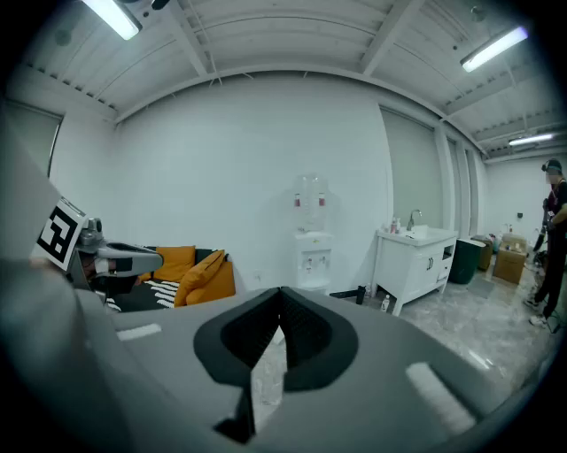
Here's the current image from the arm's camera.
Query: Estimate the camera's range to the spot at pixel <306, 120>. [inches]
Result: 50.4 inches
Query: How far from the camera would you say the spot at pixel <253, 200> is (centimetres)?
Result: 136.4 centimetres
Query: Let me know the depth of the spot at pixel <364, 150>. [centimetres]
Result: 131.9 centimetres
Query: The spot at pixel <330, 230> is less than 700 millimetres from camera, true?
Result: no
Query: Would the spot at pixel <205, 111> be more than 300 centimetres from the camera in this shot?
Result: no
